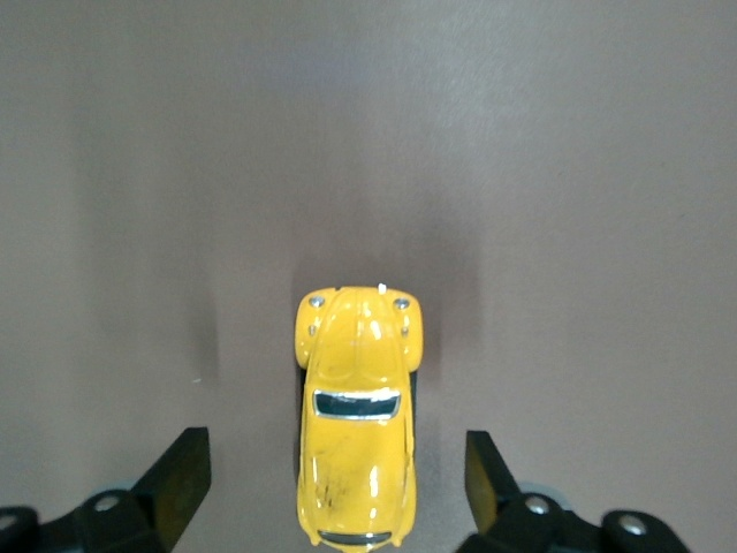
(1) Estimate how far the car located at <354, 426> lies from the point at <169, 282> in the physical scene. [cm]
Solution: 9.5
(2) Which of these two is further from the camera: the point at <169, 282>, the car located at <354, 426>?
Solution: point at <169, 282>
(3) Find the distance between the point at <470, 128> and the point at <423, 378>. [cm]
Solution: 10.2
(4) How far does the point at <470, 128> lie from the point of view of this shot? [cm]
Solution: 17.5
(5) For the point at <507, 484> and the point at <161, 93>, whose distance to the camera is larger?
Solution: point at <161, 93>
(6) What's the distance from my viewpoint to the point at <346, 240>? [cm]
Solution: 17.9
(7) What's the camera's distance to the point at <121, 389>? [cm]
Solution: 18.3
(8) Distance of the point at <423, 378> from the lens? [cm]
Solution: 18.3
